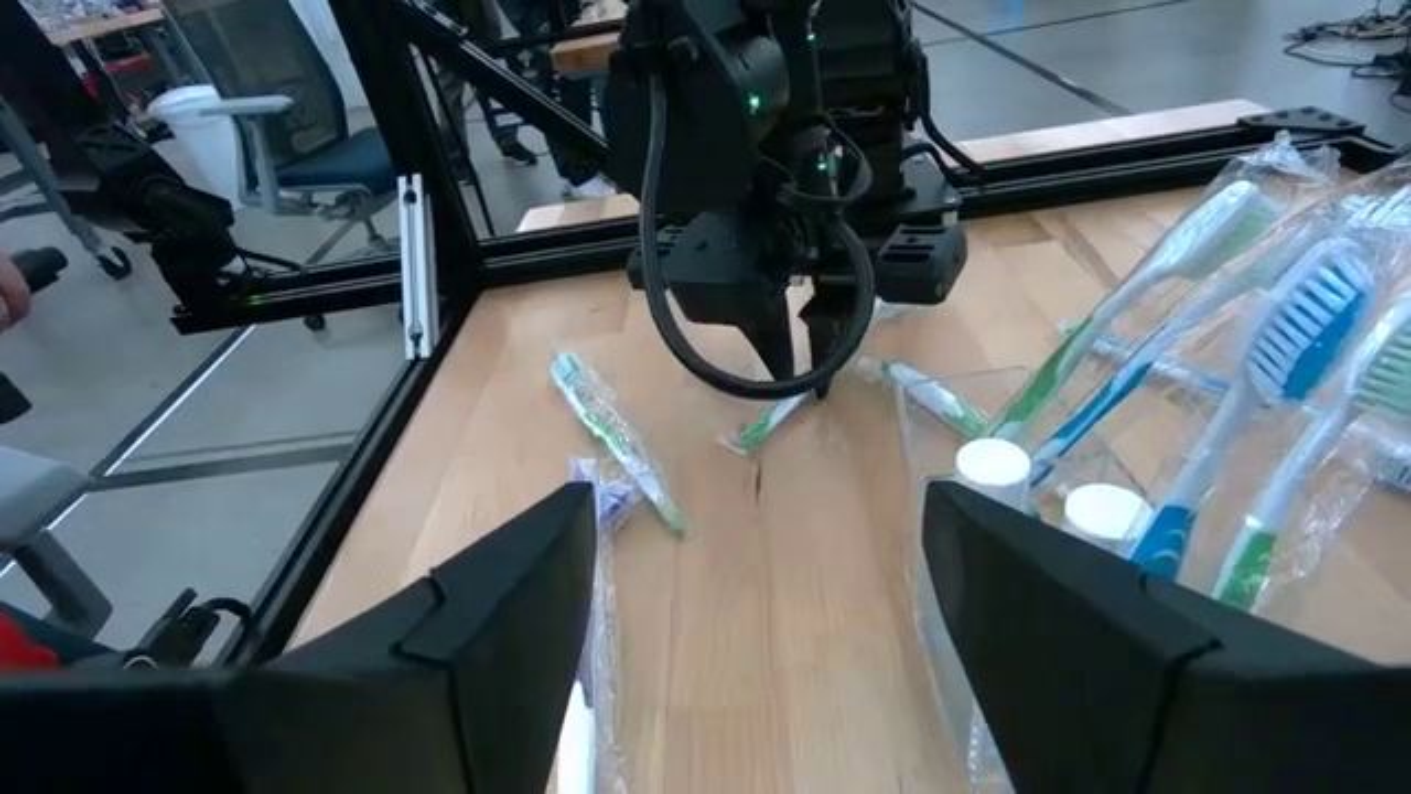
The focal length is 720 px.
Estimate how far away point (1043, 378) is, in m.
0.253
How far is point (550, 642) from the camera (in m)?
0.082
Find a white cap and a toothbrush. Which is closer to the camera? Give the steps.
White cap: pixel (993, 462), depth ≈ 22.8 cm
Toothbrush: pixel (1379, 371), depth ≈ 15.9 cm
Depths: 15.9 < 22.8
Closer to the camera: toothbrush
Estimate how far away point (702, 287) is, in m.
0.327
